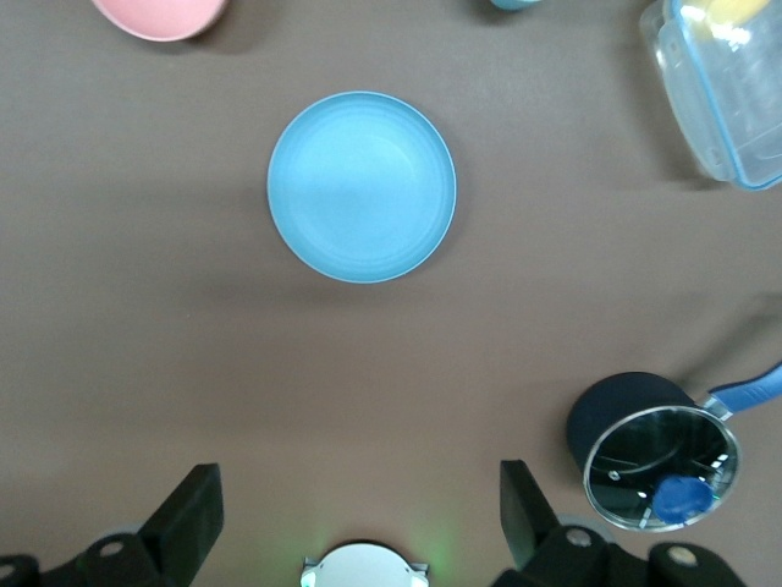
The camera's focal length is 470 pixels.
[INFO] the blue plate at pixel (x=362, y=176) sideways correction (cm; count right as positive): -2
[INFO] forward reach from the fingertips to the blue plate (cm): 37
[INFO] TCP vertical move in camera frame for the blue plate: up
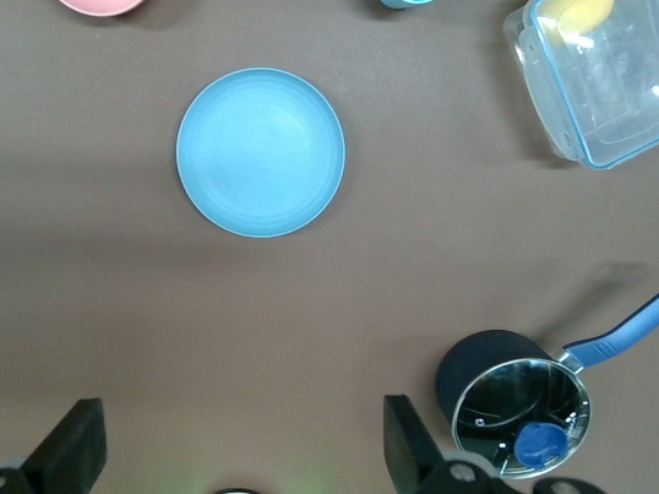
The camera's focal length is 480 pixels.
[INFO] forward reach from the fingertips to the blue plate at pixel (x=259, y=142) (cm): 43
[INFO] TCP vertical move in camera frame for the blue plate: up
